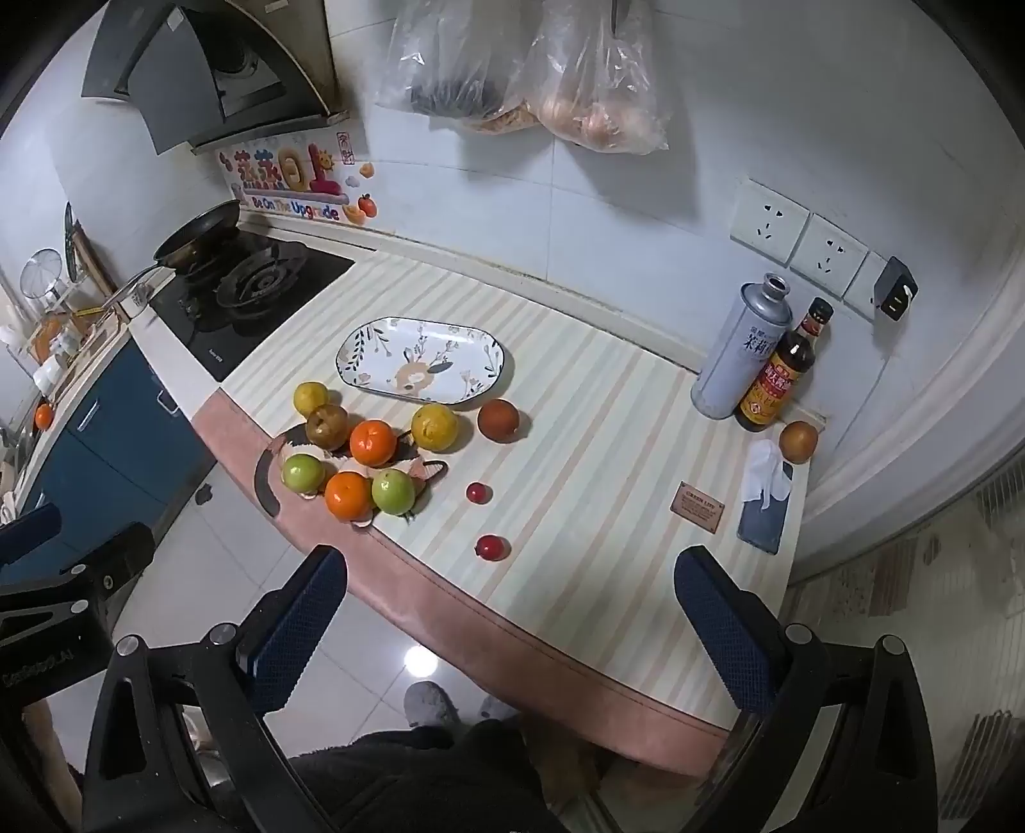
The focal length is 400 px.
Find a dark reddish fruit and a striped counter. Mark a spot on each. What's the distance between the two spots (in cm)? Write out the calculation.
Dark reddish fruit: at (498, 420), depth ≈ 51.1 cm
Striped counter: at (577, 411), depth ≈ 57.2 cm
Offset in the image plane ≈ 11.4 cm
Depth offset = 57.2 - 51.1 = 6.1 cm
Distance = sqrt(offset in the image plane^2 + depth offset^2) = sqrt(11.4^2 + 6.1^2) = 12.9 cm
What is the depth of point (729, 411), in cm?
54.5
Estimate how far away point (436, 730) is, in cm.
82.9
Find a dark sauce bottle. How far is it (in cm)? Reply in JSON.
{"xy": [785, 372], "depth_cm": 43.7}
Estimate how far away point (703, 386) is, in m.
0.54
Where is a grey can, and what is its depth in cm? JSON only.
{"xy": [744, 353], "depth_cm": 44.6}
